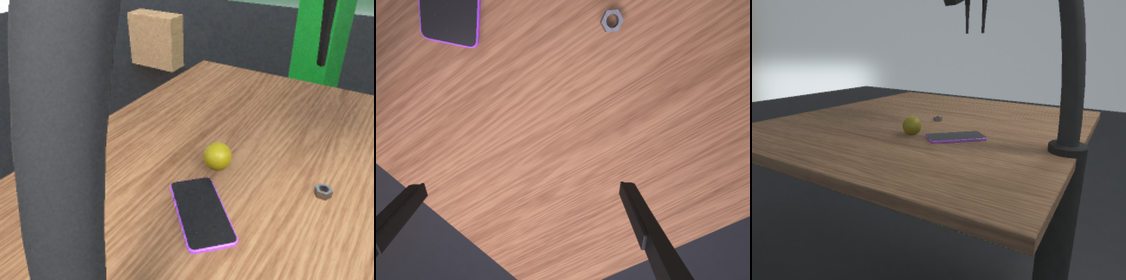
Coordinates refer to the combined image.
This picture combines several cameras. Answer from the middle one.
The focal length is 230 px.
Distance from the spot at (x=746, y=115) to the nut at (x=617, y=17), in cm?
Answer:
Roughly 27.6 cm in a straight line.
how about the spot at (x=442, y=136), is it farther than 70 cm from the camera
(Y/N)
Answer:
N
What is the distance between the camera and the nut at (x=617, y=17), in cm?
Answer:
It's about 30.2 cm away.
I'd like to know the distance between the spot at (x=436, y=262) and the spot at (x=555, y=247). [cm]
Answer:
roughly 134.3 cm
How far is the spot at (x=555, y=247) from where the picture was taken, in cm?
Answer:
Looks like 50.6 cm.
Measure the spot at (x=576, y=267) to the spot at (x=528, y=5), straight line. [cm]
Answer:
About 54.0 cm apart.
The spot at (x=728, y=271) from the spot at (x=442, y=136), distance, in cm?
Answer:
I'd say 205.6 cm.
